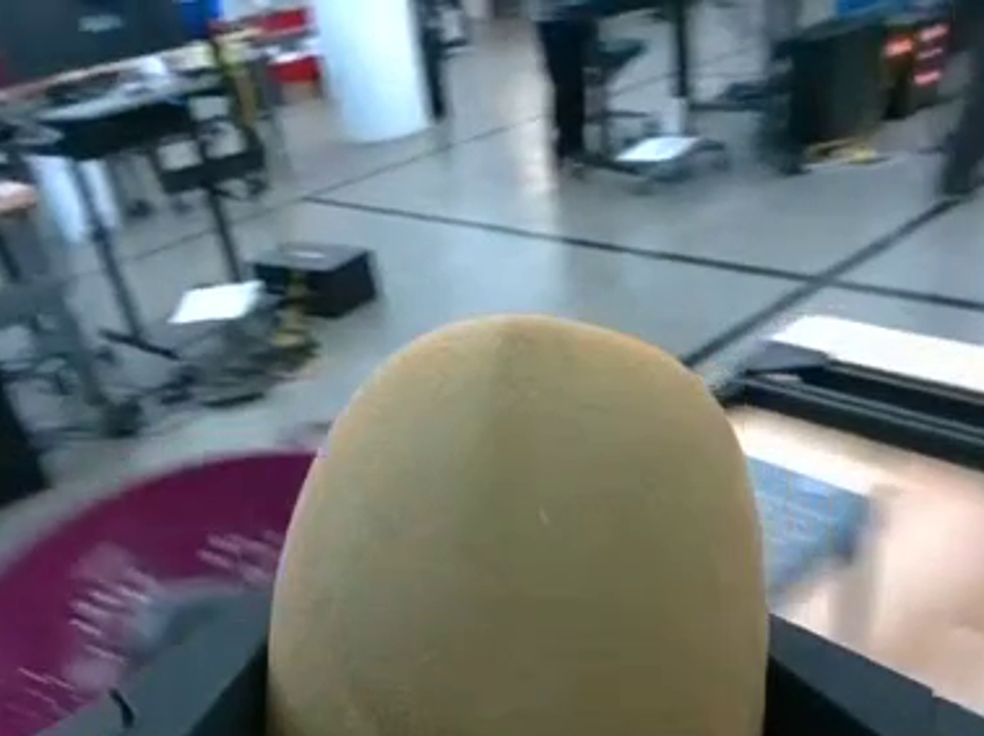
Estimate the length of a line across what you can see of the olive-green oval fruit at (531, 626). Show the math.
Real size ≈ 4.8 cm
Edge pixels: (274, 626), (766, 626)
Apparent size = 766 - 274 = 492 px
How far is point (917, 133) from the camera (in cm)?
423.9
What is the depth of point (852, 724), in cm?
7.1
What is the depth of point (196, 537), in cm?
33.3
